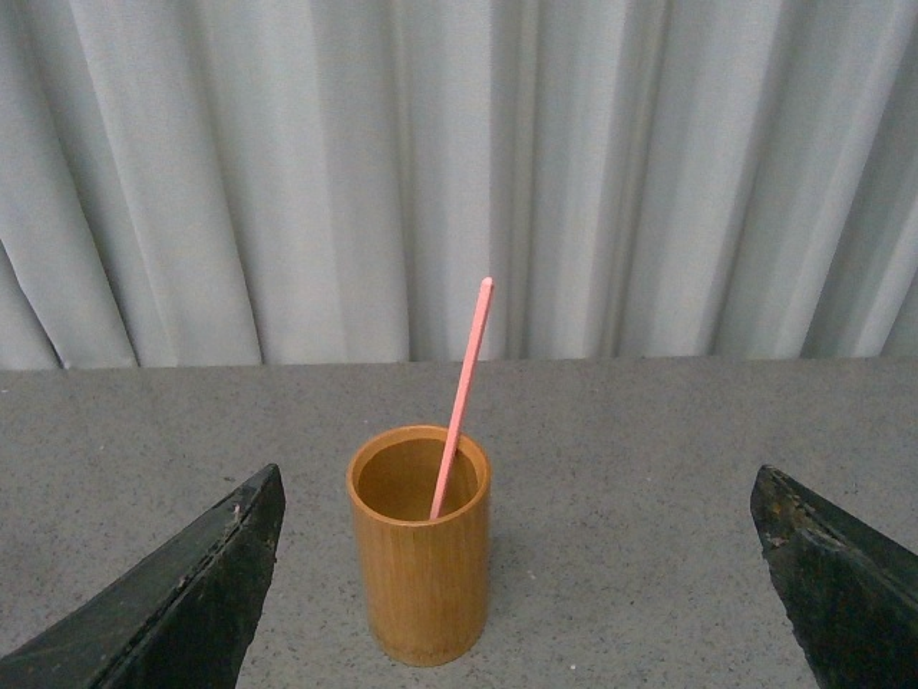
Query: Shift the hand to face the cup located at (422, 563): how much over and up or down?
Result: 28 mm to the left and 178 mm down
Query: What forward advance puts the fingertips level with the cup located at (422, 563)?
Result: 129 mm
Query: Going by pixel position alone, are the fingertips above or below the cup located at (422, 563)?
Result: above
